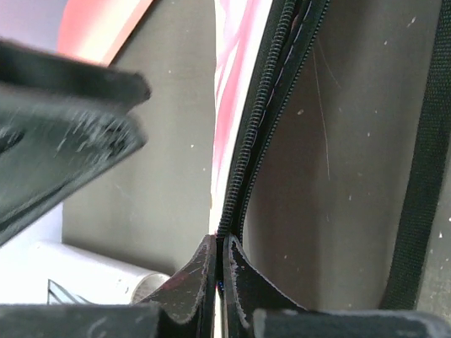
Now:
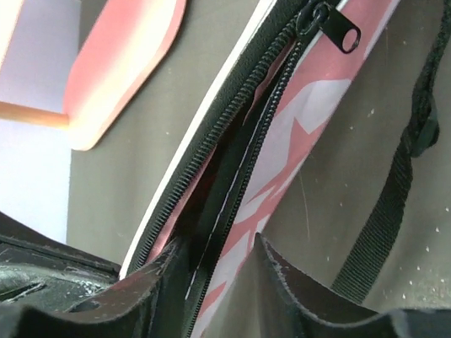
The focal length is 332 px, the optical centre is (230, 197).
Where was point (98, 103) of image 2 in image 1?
[95, 42]
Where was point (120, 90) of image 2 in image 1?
[119, 25]
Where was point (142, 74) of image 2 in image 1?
[143, 5]
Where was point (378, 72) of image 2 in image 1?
out of view
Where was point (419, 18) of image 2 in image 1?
out of view
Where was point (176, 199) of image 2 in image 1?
moved
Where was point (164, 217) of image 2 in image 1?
moved
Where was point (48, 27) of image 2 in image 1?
out of view
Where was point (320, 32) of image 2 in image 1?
out of view
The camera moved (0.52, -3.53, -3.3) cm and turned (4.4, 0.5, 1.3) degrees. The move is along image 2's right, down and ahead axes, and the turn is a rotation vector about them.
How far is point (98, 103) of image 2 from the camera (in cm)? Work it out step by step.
Match in image 1: (95, 42)
Lens distortion: small
Without the rotation = (95, 42) rotated by (-4.4, -0.5, -1.3) degrees = (93, 75)
Disparity in y = 75 - 103 = -28 px
Pixels from centre = 75 - 197 = -122 px
Depth = (focal length * move down - pixels from centre * move ahead) / disparity = (332 * (-3.53) - (-122) * (-3.3)) / (-28) = (-1171.96 - 402.6) / (-28) = -1574.56 / (-28) = 56.2 cm
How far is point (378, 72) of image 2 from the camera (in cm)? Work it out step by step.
Match in image 1: out of view, so can't triangulate
Estimated depth: about 25.8 cm
